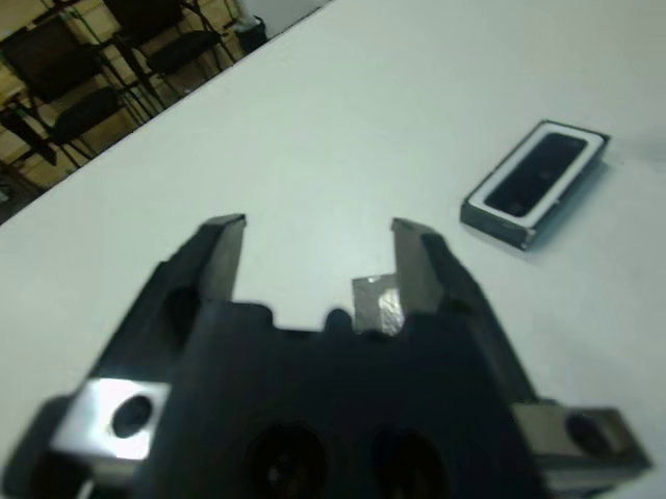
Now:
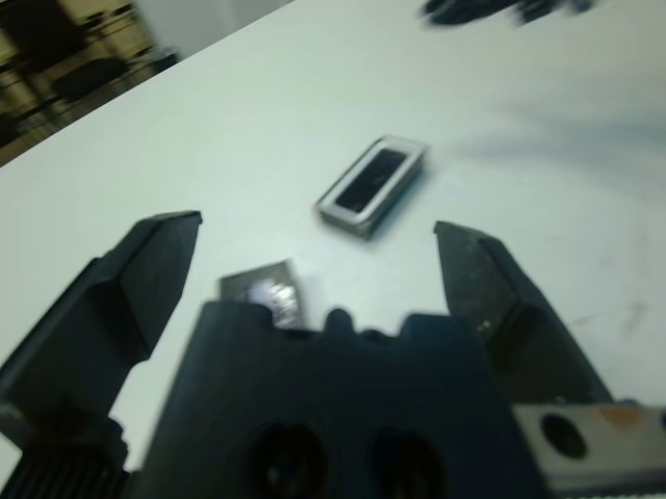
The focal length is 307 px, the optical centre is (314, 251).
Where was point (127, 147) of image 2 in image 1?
[239, 125]
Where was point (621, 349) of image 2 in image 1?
out of view
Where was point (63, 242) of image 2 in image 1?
[188, 219]
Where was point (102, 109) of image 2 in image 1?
[210, 85]
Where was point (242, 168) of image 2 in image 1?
[362, 152]
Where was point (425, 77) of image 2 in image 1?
[585, 46]
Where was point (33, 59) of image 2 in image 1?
[134, 33]
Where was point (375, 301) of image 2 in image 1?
[543, 326]
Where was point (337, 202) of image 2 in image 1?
[489, 201]
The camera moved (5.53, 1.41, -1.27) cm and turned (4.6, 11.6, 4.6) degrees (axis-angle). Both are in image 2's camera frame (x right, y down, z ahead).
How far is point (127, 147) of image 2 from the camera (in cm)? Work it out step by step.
In image 1: (239, 125)
Lens distortion: small
Without the rotation = (239, 125) rotated by (-4.6, -11.6, -4.6) degrees = (162, 154)
Shift in x = 162 - 127 = 35 px
Pixels from centre = 162 - 314 = -152 px
Depth = (focal length * move right - pixels from centre * move ahead) / shift = (307 * 5.53 - (-152) * (-1.27)) / 35 = (1697.71 - 193.04) / 35 = 1504.67 / 35 = 43.0 cm
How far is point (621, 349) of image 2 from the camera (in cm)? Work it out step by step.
In image 1: out of view, so can't triangulate
Estimated depth: about 15.7 cm
